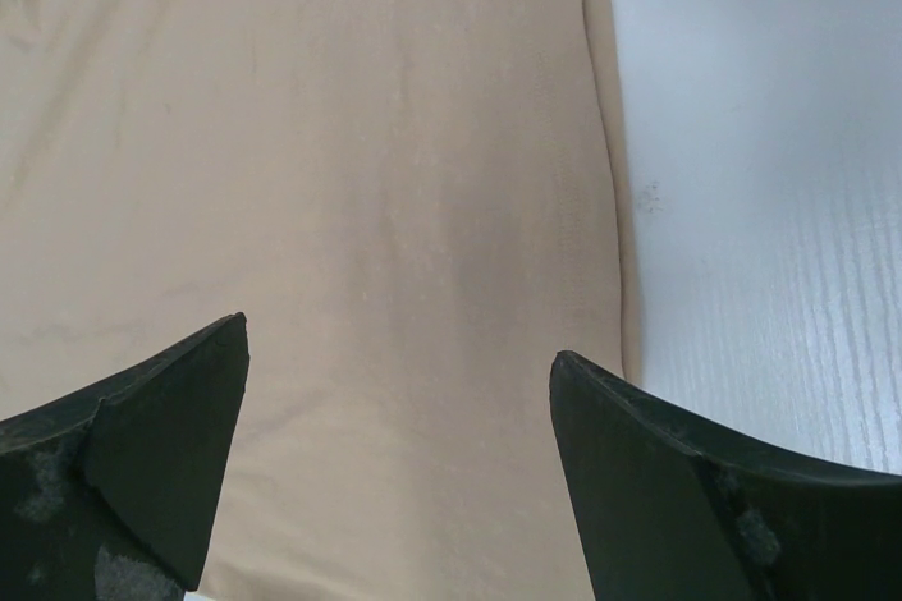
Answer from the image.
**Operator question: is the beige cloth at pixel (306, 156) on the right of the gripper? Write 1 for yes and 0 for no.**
0

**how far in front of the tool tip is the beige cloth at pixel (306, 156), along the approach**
approx. 6.6 inches

